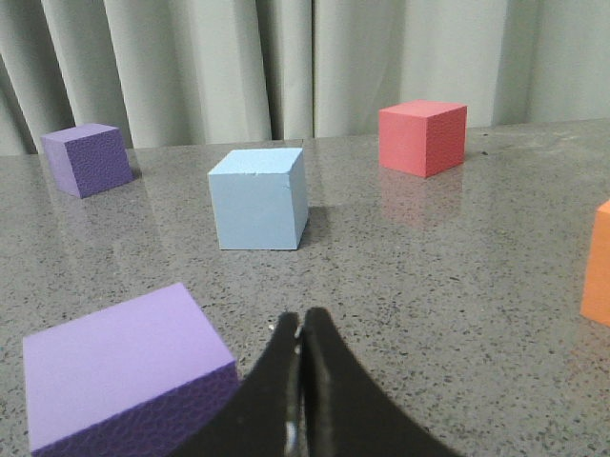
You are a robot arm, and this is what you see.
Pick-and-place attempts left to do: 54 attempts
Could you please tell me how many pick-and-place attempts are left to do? 54 attempts
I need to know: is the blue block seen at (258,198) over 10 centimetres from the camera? yes
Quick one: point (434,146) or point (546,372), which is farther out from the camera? point (434,146)
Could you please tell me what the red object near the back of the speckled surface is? It is a plain red block shaped like a cube.
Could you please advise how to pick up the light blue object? Grip it gently by two opposite sides.
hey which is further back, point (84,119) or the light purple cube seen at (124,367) point (84,119)
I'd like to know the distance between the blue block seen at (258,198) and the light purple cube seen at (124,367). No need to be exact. around 19 centimetres
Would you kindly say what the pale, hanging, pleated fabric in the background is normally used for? It looks like a curtain, which is normally used to cover a window or screen off a space.
